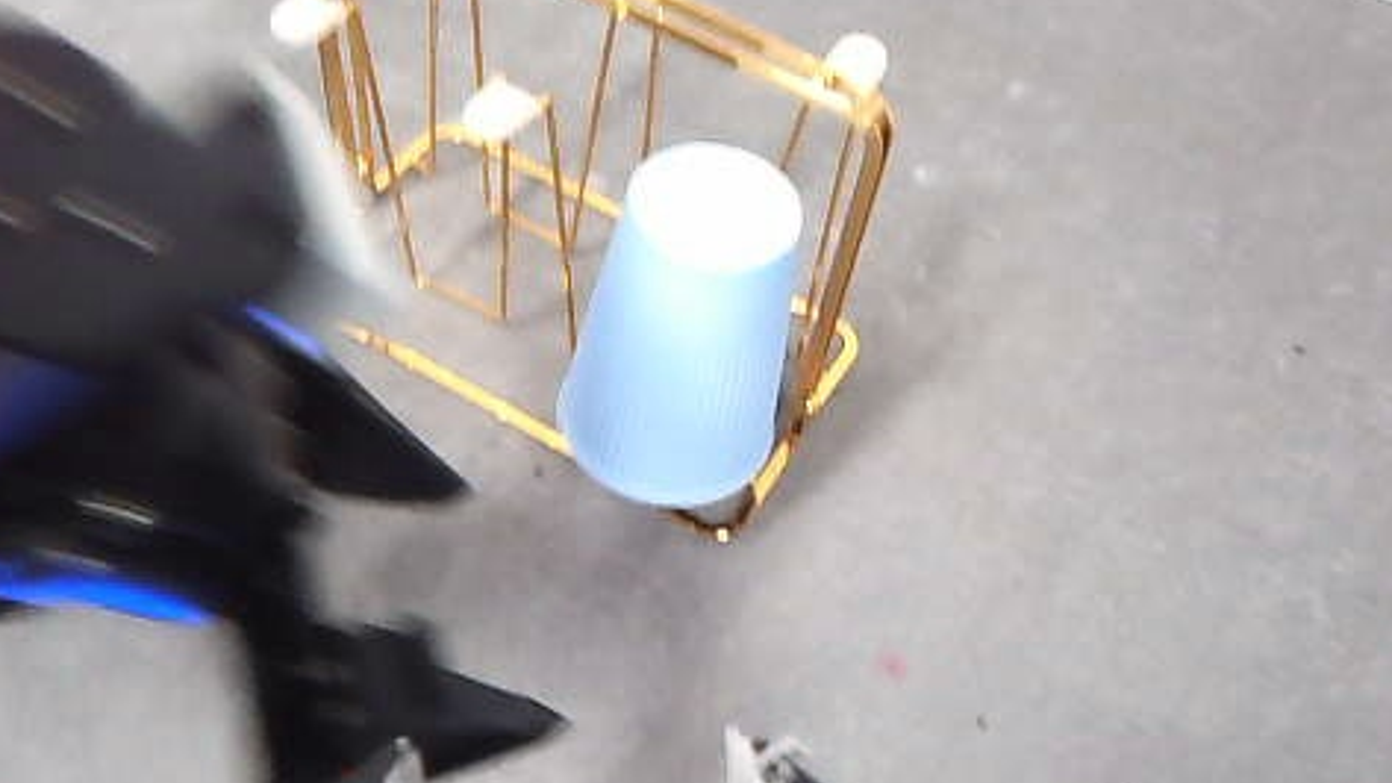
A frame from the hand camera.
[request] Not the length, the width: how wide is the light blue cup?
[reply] Around 6.7 cm across.
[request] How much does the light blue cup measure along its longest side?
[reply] 12.7 cm end to end.
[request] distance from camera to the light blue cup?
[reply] 43.8 cm.
